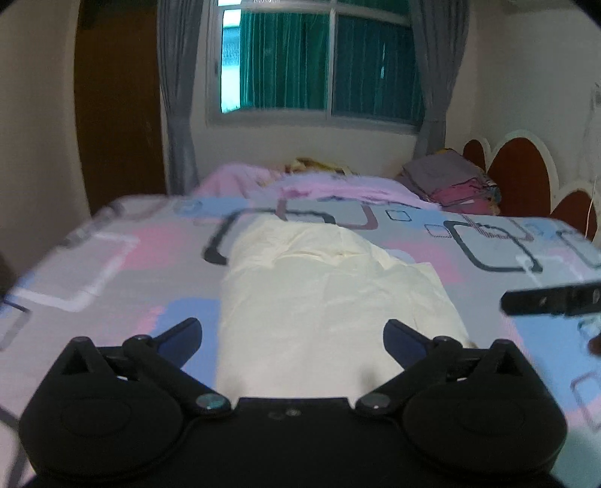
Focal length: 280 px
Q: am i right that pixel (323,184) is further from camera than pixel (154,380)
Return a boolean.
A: true
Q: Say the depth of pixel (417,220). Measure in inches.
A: Measured from the camera, pixel (417,220) is 28.6 in away.
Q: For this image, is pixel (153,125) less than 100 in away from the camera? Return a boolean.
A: true
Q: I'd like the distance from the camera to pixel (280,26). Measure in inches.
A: The distance between the lens and pixel (280,26) is 62.0 in.
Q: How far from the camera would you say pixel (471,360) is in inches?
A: Pixel (471,360) appears at a camera distance of 3.0 in.
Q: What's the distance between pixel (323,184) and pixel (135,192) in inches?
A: The distance separating pixel (323,184) and pixel (135,192) is roughly 70.4 in.
